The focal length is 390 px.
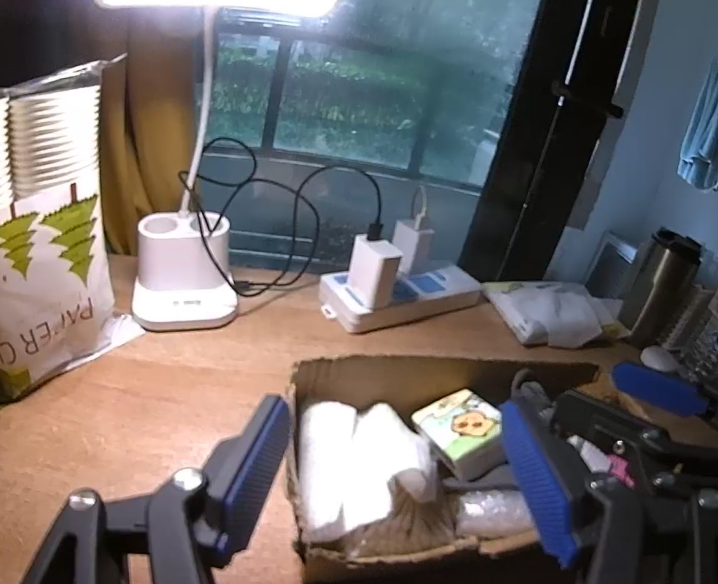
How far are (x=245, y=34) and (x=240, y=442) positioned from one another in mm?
471

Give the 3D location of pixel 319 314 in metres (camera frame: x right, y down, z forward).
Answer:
(-0.040, 0.023, 0.393)

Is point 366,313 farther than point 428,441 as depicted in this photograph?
Yes

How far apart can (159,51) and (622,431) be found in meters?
0.417

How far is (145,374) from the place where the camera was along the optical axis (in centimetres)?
27.2

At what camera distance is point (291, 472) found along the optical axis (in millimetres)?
162

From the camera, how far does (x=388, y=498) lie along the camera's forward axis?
0.559 feet

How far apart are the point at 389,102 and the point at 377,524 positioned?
1.574 ft

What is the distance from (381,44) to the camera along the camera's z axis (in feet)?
1.402

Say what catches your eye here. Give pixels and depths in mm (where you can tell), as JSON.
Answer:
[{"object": "lit desk lamp", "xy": [186, 290], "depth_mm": 345}, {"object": "paper cup bag", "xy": [33, 251]}, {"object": "open cardboard box", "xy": [396, 369], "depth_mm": 252}]

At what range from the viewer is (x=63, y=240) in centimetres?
20.8

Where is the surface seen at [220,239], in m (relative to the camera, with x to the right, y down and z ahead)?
(-0.130, -0.050, 0.347)

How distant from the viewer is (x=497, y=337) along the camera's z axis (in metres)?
0.420

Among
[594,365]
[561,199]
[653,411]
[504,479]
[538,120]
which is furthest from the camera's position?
[561,199]

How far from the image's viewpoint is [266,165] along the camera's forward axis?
0.484 metres

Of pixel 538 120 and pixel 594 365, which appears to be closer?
pixel 594 365

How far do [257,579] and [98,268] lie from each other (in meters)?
0.240

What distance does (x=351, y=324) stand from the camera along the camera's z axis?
14.68 inches
